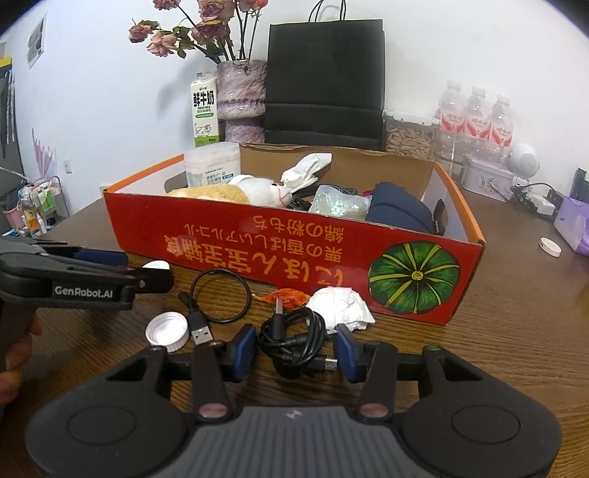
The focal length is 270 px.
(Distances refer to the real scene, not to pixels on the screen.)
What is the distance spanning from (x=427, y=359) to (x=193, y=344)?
0.14m

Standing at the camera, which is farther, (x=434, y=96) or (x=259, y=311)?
(x=434, y=96)

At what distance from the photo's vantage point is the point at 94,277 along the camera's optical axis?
0.380 ft

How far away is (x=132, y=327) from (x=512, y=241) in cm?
44.2

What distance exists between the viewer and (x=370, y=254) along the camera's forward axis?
0.532ft

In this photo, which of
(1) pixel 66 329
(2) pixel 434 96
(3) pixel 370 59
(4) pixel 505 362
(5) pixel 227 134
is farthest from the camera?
(5) pixel 227 134

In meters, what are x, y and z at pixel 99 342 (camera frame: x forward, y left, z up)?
(0.160, 0.146, -0.058)

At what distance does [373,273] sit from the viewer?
0.17 meters

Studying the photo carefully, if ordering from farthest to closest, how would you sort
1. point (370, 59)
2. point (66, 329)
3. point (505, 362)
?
point (370, 59), point (66, 329), point (505, 362)

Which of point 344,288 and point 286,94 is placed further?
point 286,94

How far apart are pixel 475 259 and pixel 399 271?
0.05 metres

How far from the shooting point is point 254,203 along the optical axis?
9.91 inches

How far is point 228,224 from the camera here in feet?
0.60

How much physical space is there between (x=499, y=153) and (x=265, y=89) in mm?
555

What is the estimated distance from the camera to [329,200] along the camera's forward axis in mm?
221

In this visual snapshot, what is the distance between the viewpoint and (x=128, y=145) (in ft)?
2.85

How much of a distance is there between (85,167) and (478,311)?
1.59m

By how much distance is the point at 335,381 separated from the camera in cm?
14.5

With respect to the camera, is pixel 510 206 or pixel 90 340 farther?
pixel 510 206

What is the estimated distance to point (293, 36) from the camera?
428mm

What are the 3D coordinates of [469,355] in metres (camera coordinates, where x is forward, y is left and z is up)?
(0.154, -0.120, -0.062)

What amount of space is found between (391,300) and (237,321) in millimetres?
106

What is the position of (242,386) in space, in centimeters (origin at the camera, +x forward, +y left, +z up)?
(14.3, 3.0, -6.9)
